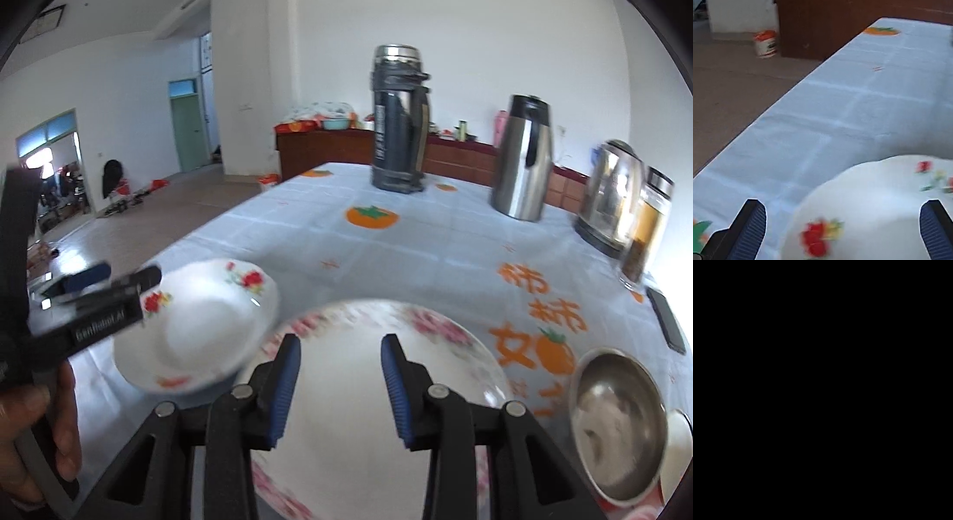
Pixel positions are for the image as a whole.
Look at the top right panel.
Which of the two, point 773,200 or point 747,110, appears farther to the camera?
point 747,110

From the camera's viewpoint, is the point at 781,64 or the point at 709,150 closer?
the point at 709,150

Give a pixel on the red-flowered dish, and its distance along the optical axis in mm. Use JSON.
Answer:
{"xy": [907, 250], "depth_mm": 178}

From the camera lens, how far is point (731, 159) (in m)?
0.28

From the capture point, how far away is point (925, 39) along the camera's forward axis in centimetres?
56.6

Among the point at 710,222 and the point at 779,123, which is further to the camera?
the point at 779,123

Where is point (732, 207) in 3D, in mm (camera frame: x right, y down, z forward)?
(-78, 67, 229)

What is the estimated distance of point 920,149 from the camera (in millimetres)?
271

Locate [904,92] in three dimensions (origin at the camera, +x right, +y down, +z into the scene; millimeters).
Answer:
(110, -52, 372)

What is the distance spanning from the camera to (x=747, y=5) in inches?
126.39

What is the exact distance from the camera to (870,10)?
2.18 metres

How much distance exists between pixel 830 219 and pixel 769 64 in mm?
2715

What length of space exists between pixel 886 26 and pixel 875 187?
563 millimetres

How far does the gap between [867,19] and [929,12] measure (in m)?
0.54

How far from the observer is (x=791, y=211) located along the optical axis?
0.731ft

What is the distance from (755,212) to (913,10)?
2.27 meters

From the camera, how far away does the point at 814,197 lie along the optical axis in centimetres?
19.5

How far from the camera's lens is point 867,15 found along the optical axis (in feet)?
7.29
